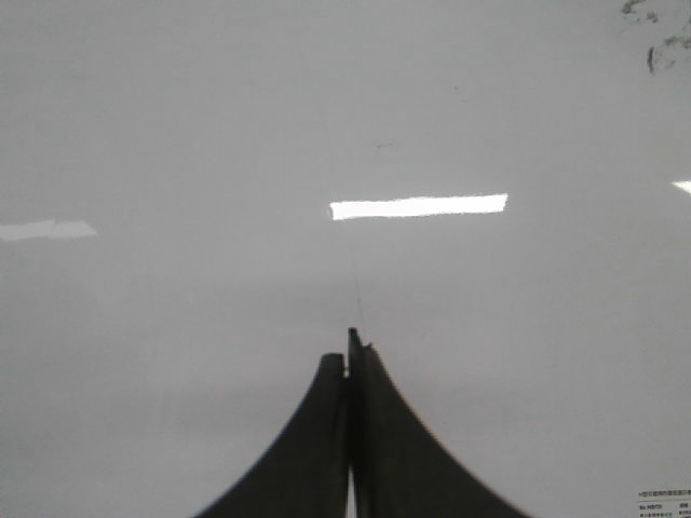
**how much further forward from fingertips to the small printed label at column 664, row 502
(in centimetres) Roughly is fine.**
12 cm in the pointing direction.

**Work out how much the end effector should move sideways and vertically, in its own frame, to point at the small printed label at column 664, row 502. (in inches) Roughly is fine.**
You'd move 7 in to the right and 6 in down.

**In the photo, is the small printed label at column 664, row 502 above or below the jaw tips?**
In the photo, the small printed label at column 664, row 502 is below the jaw tips.

